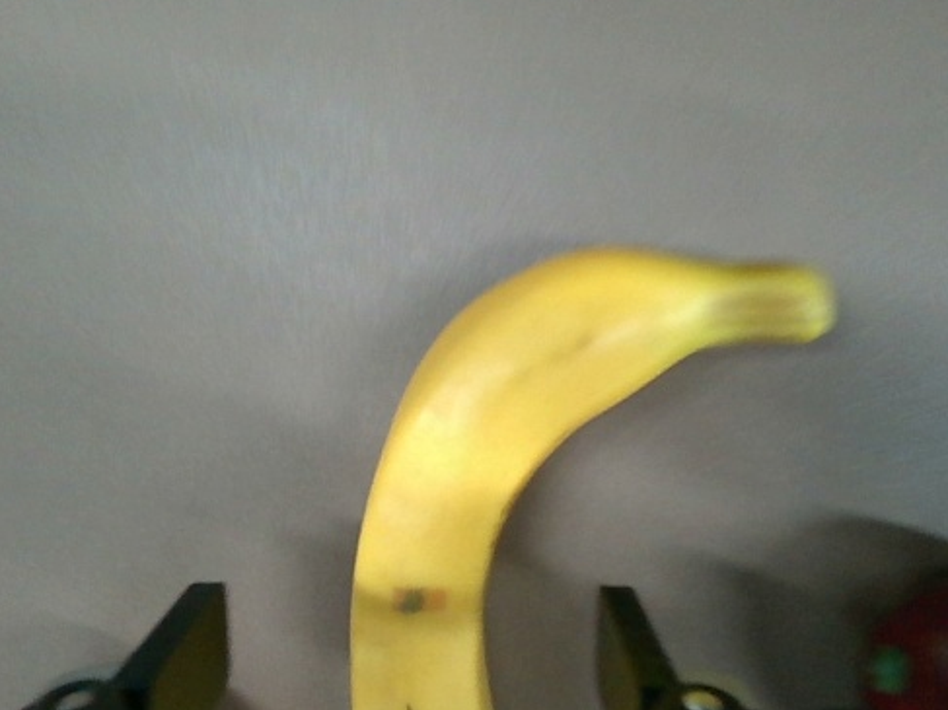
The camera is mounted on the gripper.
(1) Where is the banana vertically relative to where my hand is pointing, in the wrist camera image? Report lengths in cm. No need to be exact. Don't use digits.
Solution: up seven centimetres
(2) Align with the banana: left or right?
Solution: right
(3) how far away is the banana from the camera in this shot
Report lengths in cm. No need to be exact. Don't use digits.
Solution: sixteen centimetres
